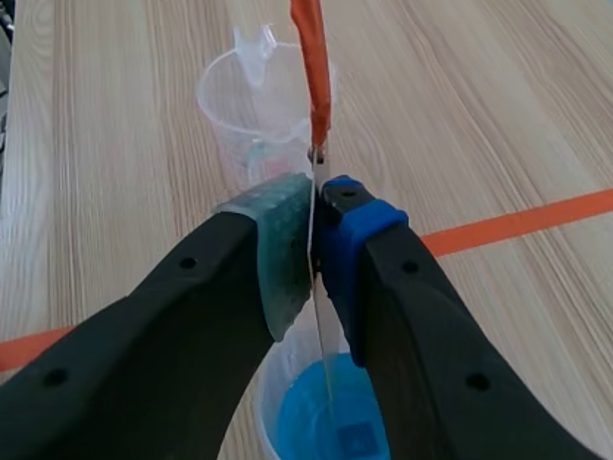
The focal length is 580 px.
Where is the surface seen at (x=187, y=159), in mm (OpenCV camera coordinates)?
(-95, -57, 473)

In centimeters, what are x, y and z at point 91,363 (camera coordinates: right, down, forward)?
(-2.5, 1.5, 7.1)

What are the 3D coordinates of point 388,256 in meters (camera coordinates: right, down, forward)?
(0.013, 0.004, 0.092)

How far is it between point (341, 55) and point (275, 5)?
0.103 meters

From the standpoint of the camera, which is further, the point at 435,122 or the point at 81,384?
the point at 435,122

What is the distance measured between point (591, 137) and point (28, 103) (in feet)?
1.598

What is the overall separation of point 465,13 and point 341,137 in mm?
210

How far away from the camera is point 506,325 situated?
37.8 centimetres

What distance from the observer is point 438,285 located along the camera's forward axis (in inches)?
3.36

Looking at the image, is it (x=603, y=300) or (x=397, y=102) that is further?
(x=397, y=102)

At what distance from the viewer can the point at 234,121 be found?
0.431 meters

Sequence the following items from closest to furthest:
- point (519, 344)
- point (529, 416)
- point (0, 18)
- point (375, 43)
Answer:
point (529, 416) → point (519, 344) → point (375, 43) → point (0, 18)

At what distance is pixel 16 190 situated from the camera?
46.6 centimetres

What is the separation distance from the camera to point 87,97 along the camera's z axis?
1.703 feet

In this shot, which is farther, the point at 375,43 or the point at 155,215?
the point at 375,43

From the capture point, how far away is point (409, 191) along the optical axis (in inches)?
17.45

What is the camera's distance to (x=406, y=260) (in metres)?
0.091

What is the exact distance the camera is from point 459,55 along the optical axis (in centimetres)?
52.5

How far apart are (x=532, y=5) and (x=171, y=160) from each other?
39.6 cm

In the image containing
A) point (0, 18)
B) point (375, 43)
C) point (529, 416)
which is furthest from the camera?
point (0, 18)

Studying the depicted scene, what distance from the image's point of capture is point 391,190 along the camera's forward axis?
0.445 m

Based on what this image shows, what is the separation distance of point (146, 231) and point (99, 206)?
1.80 inches

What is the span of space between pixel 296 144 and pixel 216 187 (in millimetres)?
101
